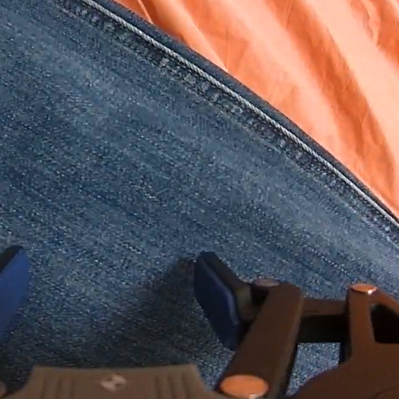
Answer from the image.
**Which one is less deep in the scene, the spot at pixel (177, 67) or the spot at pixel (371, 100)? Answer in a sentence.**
Of the two, the spot at pixel (177, 67) and the spot at pixel (371, 100), the one nearest the camera is the spot at pixel (177, 67).

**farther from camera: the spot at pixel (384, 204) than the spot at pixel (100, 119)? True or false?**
True.

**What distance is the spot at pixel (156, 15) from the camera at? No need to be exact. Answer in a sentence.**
The spot at pixel (156, 15) is at a depth of 21 centimetres.

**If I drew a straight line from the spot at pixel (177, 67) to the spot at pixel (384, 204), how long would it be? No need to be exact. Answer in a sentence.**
The spot at pixel (384, 204) lies at a distance from the spot at pixel (177, 67) of about 13 centimetres.

